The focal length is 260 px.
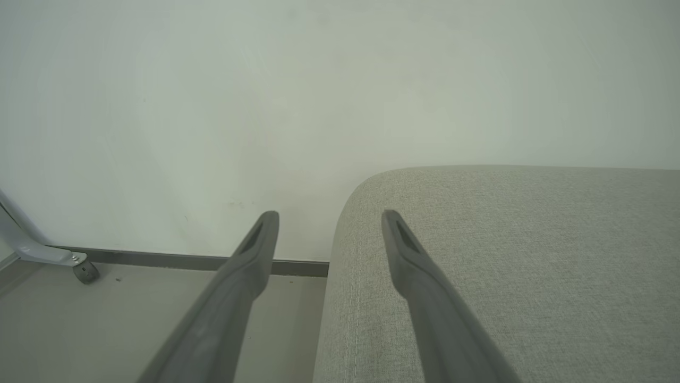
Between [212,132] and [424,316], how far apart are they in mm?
500

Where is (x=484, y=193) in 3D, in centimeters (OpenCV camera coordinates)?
(16.2, -2.1, 29.3)

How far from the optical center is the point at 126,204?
58.8 centimetres

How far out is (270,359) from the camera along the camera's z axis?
50.0cm

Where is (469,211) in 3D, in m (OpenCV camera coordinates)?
(0.131, 0.000, 0.266)

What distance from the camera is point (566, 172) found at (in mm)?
340

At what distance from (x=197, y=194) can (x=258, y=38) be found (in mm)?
338

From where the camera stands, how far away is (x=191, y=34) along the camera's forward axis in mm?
379

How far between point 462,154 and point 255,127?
361mm

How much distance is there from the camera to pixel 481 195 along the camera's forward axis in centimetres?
28.9

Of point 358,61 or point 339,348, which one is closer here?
point 339,348

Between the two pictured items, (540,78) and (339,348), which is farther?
(540,78)

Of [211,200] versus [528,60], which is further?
[211,200]

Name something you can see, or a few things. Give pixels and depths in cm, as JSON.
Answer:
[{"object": "pale wall", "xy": [265, 106], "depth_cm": 42.9}, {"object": "small castor", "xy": [84, 272], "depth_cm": 64.0}]

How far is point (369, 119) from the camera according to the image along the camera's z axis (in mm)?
424

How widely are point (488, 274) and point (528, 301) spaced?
31 mm

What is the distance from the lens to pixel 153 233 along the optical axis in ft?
2.08

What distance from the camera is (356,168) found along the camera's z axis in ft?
1.56
